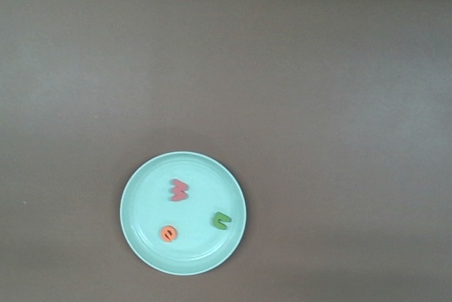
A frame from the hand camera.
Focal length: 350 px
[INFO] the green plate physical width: 20 cm
